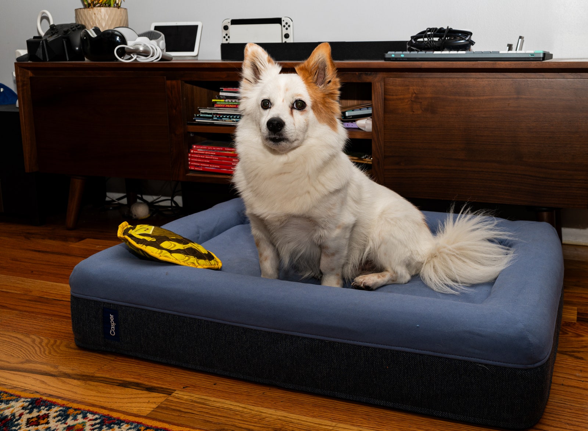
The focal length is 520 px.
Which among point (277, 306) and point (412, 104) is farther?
point (412, 104)

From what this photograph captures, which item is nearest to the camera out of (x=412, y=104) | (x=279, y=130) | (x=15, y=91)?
(x=279, y=130)

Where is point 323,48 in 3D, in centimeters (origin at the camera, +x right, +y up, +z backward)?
(8, 48, -149)

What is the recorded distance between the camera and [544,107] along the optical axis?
74.9 inches

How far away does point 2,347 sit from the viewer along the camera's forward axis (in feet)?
5.24

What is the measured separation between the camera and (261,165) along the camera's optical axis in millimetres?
1588

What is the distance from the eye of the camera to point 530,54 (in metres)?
1.90

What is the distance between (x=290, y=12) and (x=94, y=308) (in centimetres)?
186

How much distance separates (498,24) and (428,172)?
0.88 metres

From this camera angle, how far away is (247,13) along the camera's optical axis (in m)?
2.76

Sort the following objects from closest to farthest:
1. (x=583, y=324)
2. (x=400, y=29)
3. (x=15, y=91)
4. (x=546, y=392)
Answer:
1. (x=546, y=392)
2. (x=583, y=324)
3. (x=400, y=29)
4. (x=15, y=91)

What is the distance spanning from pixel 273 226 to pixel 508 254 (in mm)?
790

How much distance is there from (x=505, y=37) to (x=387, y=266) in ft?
4.60

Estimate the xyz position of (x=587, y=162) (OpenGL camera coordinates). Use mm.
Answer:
(1073, 192, -1893)

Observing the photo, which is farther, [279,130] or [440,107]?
[440,107]

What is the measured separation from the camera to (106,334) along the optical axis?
5.00 feet

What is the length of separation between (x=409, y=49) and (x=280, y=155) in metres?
1.01

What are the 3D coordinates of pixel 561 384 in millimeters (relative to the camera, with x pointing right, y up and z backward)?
(717, -455, -1391)

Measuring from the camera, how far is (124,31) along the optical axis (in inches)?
104

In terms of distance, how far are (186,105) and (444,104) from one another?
1.15m

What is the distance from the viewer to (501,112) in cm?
196

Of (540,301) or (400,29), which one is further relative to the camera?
(400,29)

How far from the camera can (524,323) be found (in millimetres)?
1176
